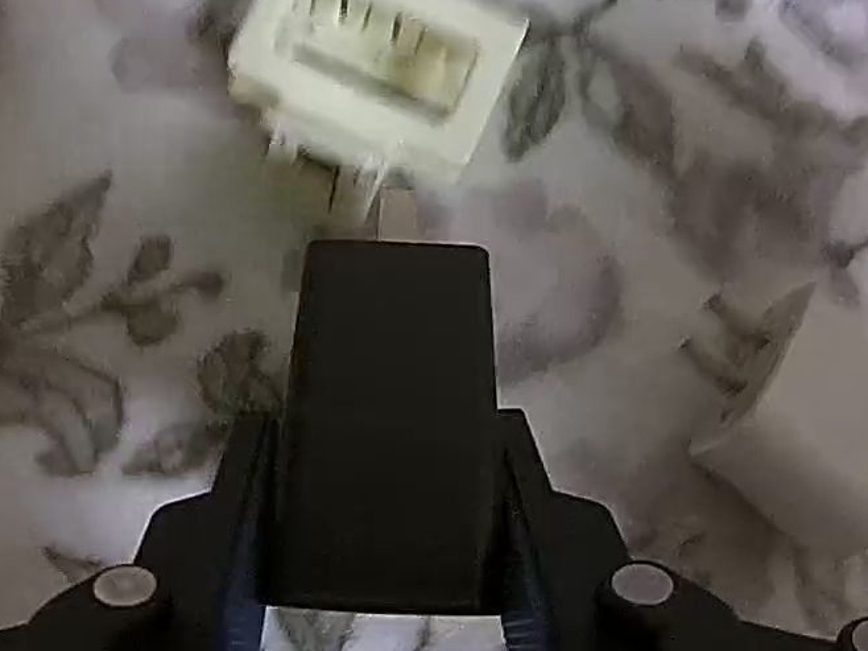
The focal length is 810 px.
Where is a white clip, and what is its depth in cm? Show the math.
Location: (375, 65)
Edges: (242, 26), (479, 141)
Size in pixels = √((479 − 242)² + (141 − 26)²) = 263 px
True size ≈ 5.0 cm
Depth = focal length × true size ÷ size in pixels = 810 × 5.0 ÷ 263 = 15.4 cm
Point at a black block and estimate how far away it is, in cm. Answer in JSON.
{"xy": [381, 416], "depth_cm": 10.1}
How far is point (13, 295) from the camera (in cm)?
14.9
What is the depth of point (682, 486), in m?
0.152
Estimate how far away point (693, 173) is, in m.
0.177
